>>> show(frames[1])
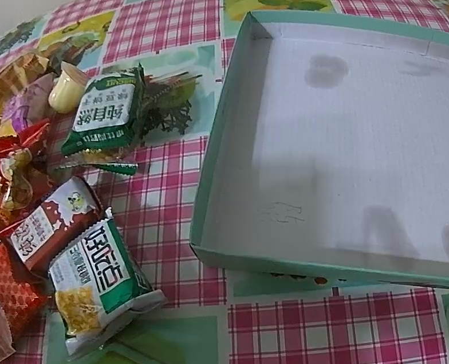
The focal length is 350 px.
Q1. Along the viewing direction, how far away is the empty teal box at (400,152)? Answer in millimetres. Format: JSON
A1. {"estimate_mm": 220}

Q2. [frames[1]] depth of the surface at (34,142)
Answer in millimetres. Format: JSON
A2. {"estimate_mm": 240}

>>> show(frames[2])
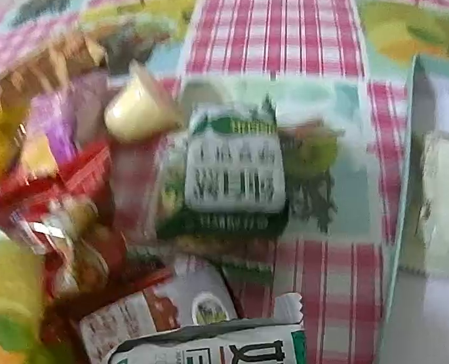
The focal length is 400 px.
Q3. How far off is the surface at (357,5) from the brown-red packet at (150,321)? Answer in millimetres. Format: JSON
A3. {"estimate_mm": 295}

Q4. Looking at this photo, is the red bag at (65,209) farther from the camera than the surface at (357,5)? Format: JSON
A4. {"estimate": false}

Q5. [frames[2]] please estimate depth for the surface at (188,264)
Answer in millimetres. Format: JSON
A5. {"estimate_mm": 171}

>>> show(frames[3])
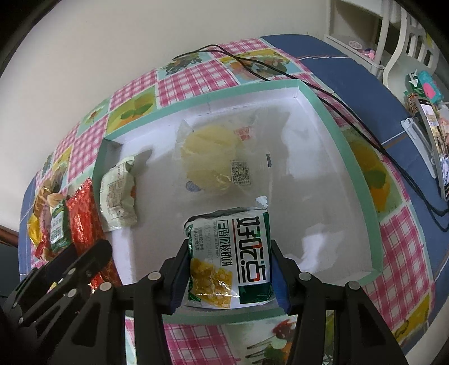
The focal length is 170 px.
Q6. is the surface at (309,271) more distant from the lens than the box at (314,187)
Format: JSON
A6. {"estimate": false}

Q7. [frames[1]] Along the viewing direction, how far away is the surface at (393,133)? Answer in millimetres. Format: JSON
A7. {"estimate_mm": 230}

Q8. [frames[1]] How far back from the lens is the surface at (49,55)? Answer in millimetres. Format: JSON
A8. {"estimate_mm": 376}

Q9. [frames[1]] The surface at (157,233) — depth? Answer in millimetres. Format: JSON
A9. {"estimate_mm": 219}

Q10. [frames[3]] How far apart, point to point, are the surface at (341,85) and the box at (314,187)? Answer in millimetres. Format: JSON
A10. {"estimate_mm": 209}

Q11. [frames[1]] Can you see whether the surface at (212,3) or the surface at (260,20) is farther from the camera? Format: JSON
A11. {"estimate": "surface at (212,3)"}

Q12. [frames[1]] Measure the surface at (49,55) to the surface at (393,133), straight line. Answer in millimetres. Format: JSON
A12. {"estimate_mm": 380}

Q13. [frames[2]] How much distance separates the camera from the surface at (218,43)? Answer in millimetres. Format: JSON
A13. {"estimate_mm": 291}

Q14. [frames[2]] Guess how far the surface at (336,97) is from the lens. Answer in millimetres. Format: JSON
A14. {"estimate_mm": 249}

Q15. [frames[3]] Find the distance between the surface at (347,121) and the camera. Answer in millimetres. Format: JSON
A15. {"estimate_mm": 166}

